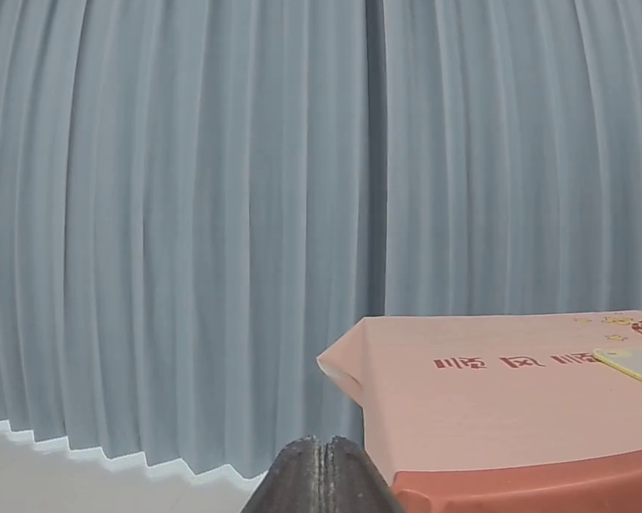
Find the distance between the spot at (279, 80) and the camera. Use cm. 129 cm.
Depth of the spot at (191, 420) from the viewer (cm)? 135 cm.
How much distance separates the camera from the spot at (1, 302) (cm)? 138 cm.
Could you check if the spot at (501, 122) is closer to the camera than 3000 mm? Yes.
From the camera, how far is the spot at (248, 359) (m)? 1.31 m.
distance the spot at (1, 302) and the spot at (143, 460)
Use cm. 93 cm.
